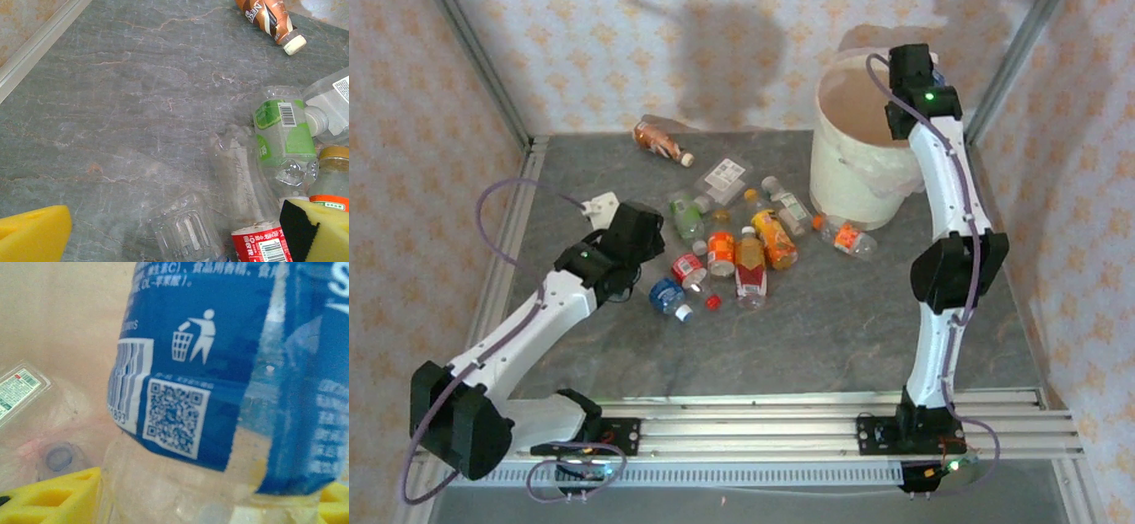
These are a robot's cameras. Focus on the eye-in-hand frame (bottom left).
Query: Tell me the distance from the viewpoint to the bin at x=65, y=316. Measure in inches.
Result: 7.2
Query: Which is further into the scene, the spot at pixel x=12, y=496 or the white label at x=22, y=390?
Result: white label at x=22, y=390
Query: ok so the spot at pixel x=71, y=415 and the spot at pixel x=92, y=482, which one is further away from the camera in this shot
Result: spot at pixel x=71, y=415
